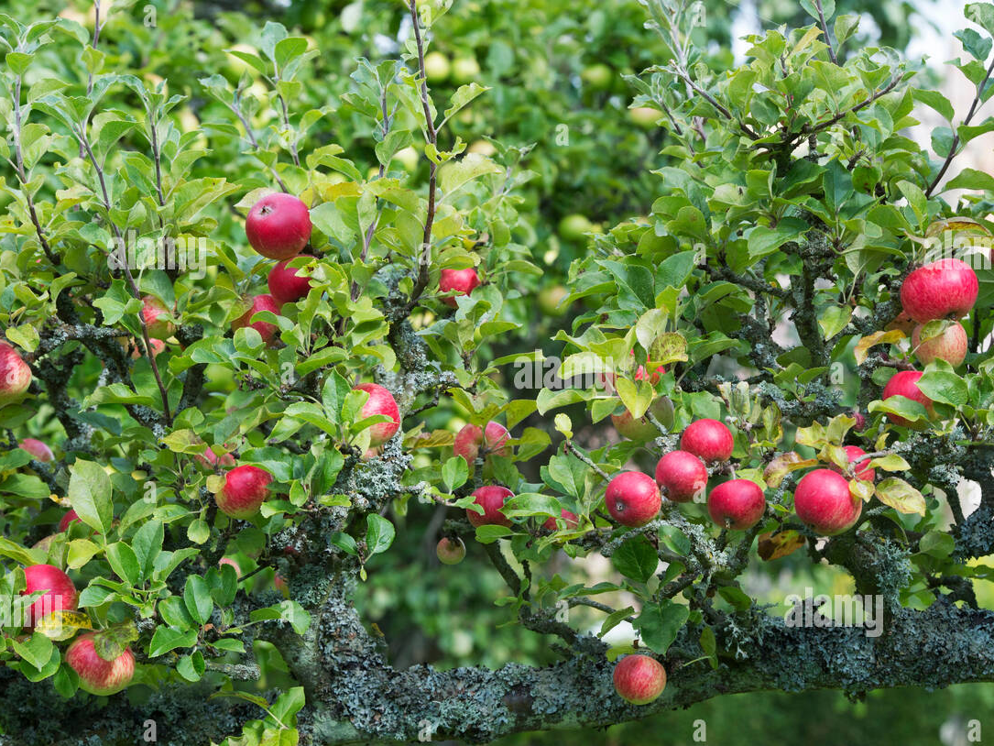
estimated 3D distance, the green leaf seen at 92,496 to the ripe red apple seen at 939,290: 0.78 m
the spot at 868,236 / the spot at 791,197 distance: 0.08 m
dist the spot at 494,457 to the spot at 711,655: 0.29 m
